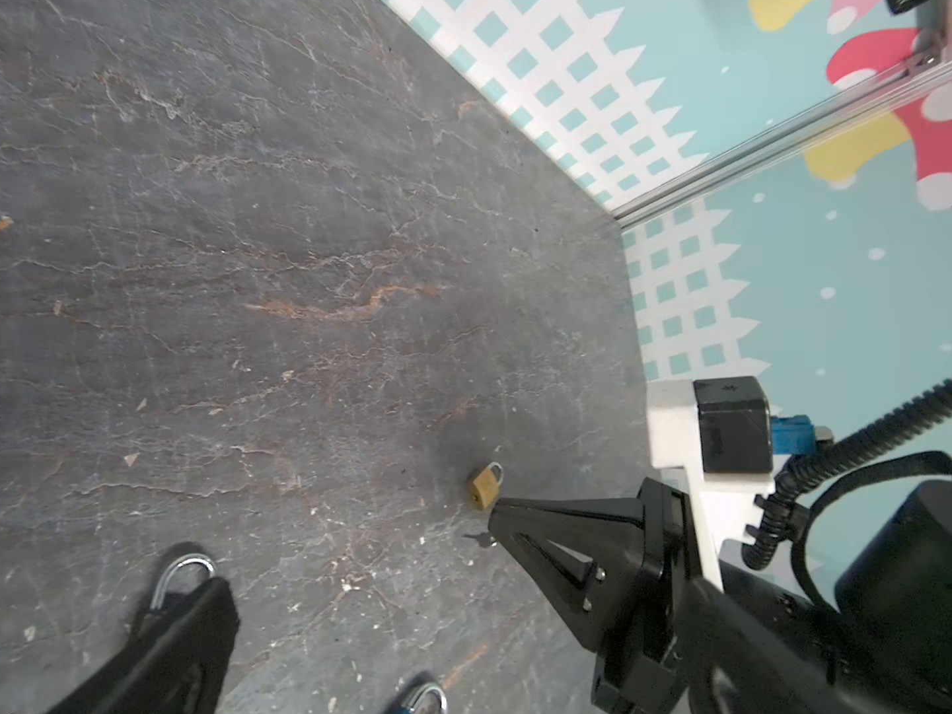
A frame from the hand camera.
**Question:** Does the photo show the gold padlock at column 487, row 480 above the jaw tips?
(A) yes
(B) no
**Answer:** (A)

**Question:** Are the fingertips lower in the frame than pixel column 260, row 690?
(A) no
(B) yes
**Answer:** (A)

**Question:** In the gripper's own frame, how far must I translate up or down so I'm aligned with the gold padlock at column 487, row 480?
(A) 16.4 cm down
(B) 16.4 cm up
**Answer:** (A)

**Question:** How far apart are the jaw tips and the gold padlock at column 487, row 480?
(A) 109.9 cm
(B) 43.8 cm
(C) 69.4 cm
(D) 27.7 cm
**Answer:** (D)

